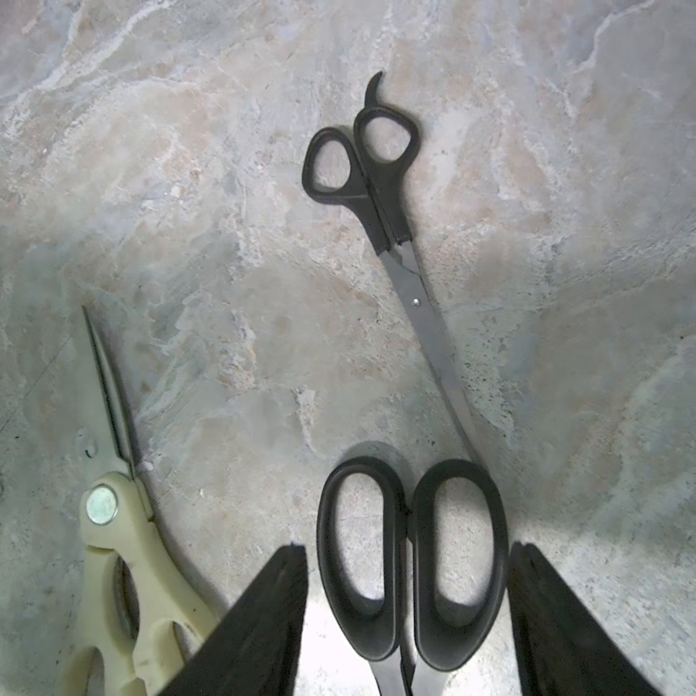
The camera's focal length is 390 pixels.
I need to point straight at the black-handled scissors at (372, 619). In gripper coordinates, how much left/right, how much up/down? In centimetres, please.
1.0 centimetres to the left; 6.4 centimetres down.
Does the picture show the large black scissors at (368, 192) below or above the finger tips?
Above.
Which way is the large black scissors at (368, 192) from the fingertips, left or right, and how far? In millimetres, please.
14 millimetres to the left.
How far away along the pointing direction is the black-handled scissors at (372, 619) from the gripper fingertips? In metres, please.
Roughly 0.025 metres.
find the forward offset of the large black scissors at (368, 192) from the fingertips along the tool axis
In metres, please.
Roughly 0.111 metres.
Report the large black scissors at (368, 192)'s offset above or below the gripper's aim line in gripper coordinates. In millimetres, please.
67 millimetres up.
